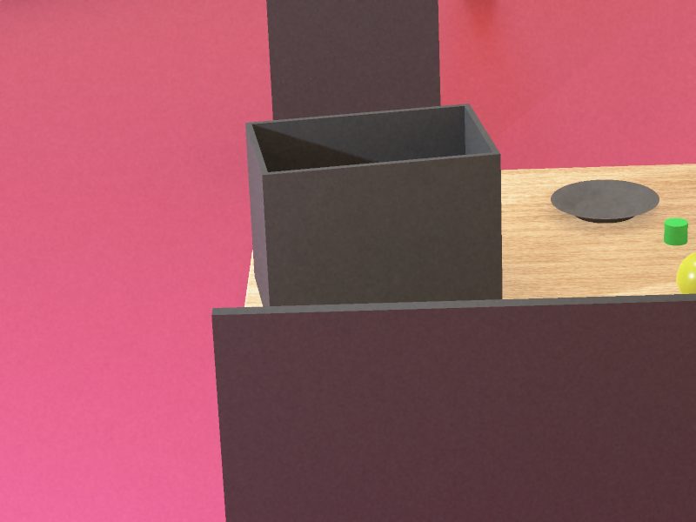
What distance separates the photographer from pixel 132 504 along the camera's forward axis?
12.084 ft

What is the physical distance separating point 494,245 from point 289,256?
0.861ft

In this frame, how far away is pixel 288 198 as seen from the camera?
276.0cm

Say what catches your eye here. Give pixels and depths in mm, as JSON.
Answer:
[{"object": "plate", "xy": [605, 200], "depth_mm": 3206}]

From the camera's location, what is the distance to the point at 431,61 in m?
4.891

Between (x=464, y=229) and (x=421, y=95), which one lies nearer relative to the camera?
(x=464, y=229)

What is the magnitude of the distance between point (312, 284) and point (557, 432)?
1.287 feet

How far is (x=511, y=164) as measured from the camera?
200.05 inches

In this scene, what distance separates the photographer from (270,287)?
280.2 centimetres

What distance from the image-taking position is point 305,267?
9.182ft

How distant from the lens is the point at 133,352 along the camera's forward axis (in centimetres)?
422.8

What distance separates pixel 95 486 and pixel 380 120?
1086 millimetres

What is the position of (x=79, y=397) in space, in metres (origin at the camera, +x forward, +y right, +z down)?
(4.061, -0.490, 0.248)

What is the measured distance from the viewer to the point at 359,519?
2.657 m

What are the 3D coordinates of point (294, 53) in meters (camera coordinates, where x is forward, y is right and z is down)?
(4.888, -0.118, -0.456)

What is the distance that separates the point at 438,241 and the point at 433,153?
200mm

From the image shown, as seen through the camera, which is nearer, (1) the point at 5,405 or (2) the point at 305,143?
(2) the point at 305,143

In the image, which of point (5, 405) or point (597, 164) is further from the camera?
point (597, 164)
